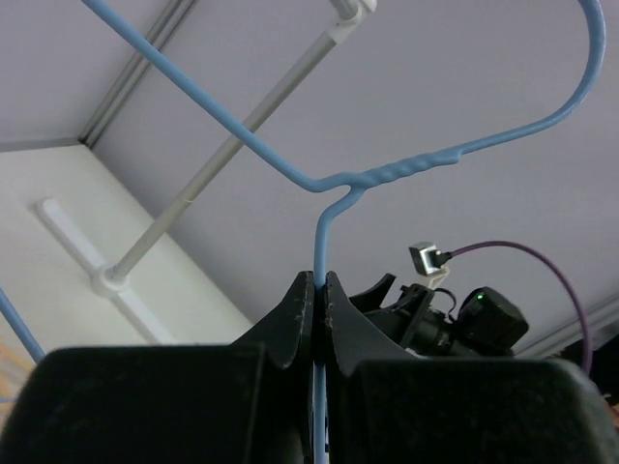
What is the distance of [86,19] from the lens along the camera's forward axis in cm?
64.0

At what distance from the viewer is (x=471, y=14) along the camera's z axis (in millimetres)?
659

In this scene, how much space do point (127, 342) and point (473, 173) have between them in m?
0.701

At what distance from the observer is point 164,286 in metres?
0.771

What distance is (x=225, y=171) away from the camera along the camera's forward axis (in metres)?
0.855

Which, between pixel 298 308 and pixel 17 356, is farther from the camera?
pixel 17 356

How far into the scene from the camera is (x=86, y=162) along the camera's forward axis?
0.835 meters

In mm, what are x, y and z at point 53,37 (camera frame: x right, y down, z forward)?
(-432, -324, 619)

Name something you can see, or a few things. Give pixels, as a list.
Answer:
- thin light-blue wire hanger (387,173)

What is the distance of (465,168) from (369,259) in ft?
0.891

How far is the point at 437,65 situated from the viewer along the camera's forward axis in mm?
695

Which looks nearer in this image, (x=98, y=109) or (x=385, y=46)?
(x=385, y=46)

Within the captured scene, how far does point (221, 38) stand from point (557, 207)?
2.445ft

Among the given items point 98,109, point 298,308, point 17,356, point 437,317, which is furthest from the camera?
point 98,109

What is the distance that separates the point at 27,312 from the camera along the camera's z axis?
547 millimetres

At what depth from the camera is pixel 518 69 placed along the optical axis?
2.181 ft

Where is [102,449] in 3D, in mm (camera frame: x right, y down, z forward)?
(-16, 17, 29)

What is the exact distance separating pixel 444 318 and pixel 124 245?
625 mm
